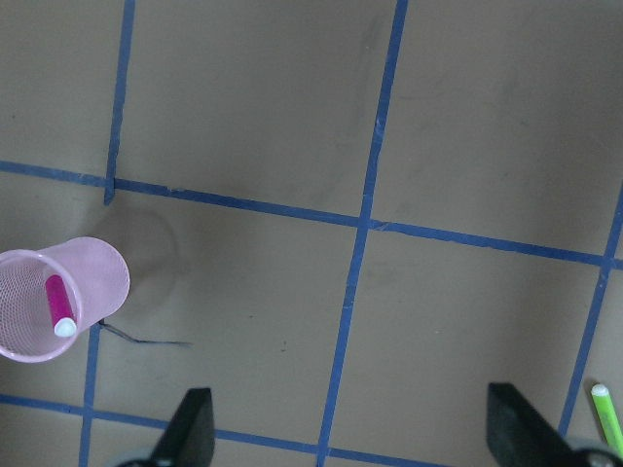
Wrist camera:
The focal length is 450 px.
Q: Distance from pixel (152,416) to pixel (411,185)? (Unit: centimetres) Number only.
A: 35.3
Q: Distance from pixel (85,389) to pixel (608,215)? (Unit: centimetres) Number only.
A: 54.8
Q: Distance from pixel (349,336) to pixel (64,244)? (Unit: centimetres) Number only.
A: 28.0
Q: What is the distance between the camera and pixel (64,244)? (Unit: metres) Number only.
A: 0.409
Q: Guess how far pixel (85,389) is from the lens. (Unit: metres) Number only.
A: 0.466
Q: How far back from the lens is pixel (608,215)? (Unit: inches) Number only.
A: 16.9
